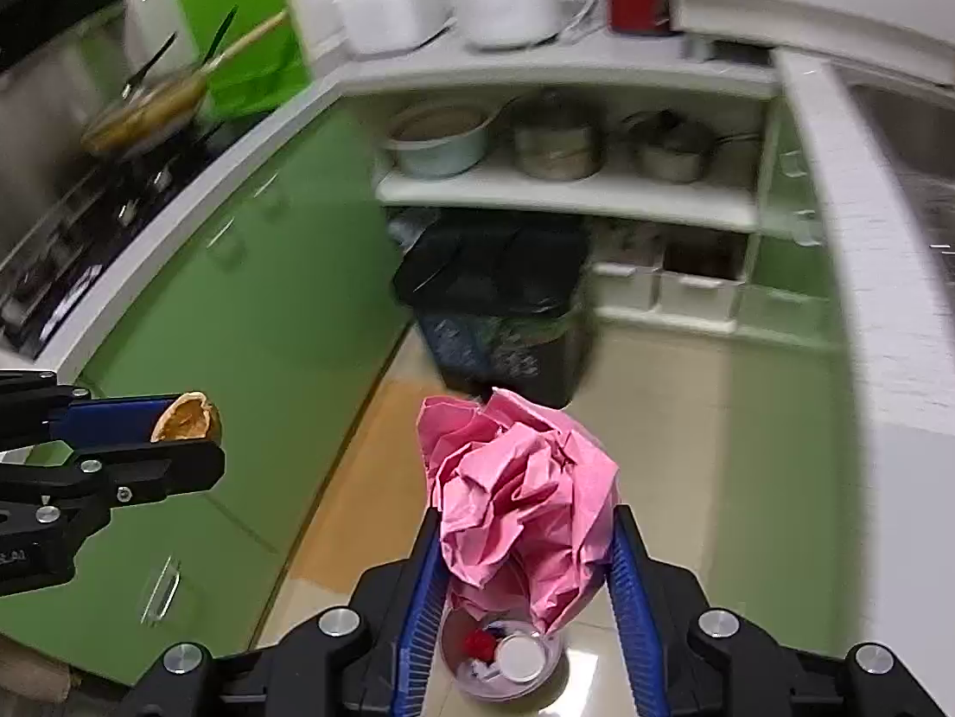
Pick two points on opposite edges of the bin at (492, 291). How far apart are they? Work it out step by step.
True span: about 44.3 cm
Edges: (485, 392), (502, 212)
Apparent span = sqrt((502 - 485)^2 + (392 - 212)^2) = 181 px
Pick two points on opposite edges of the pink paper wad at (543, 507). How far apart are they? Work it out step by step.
True span: about 3.7 cm
Edges: (442, 520), (616, 498)
Apparent span = sqrt((616 - 442)^2 + (520 - 498)^2) = 175 px
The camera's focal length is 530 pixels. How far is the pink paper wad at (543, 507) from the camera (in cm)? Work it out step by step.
Distance from the camera = focal length * true span / apparent span = 530 * 3.7 / 175 = 11.2 cm
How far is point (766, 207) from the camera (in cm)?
90.4
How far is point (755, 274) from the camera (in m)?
1.000
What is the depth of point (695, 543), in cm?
107.1
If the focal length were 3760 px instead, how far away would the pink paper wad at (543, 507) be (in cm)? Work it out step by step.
Distance from the camera = focal length * true span / apparent span = 3760 * 3.7 / 175 = 79.5 cm
